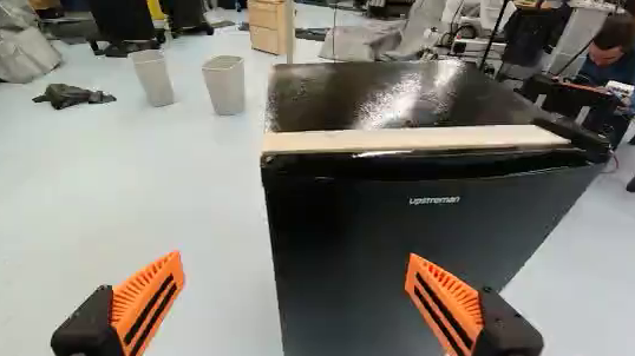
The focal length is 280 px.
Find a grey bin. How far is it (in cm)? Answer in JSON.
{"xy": [222, 71], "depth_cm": 202.1}
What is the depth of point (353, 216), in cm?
41.3
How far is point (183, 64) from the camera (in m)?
3.396
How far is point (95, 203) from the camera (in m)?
1.490
